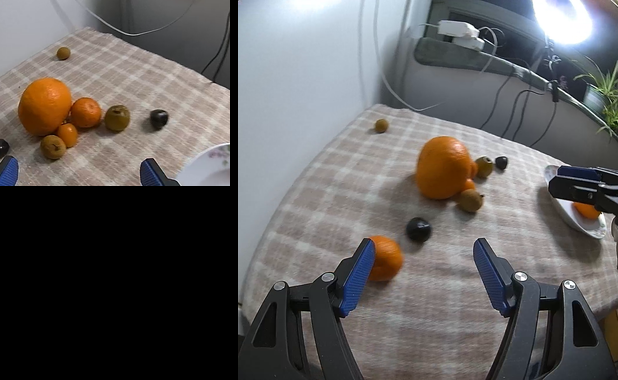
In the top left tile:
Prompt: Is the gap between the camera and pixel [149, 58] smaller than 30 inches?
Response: Yes

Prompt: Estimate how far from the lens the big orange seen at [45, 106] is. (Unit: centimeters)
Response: 19.3

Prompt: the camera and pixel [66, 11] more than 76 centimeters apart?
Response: No

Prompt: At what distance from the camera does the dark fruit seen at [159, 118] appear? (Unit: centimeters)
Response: 22.8

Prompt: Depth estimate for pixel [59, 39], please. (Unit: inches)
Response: 16.6

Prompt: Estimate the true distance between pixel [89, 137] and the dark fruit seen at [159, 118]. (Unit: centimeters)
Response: 9.1

